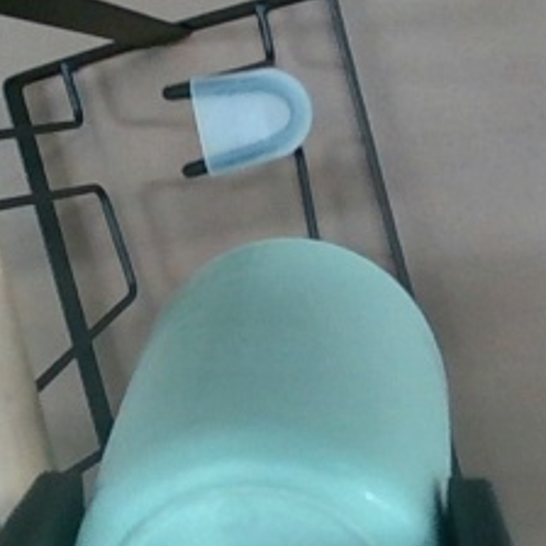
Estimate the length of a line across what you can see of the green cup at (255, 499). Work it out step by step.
Physical size ≈ 5.2 cm
Edges: (93, 499), (444, 499)
Size in pixels = 444 - 93 = 351 px
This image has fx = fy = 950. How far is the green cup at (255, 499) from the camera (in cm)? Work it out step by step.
Distance from the camera = focal length * physical size / size in pixels = 950 * 5.2 / 351 = 14.1 cm
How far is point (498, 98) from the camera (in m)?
0.34
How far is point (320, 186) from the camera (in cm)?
34.9
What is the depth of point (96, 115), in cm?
36.2
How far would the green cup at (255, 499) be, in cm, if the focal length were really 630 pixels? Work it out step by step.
Distance from the camera = focal length * physical size / size in pixels = 630 * 5.2 / 351 = 9.3 cm
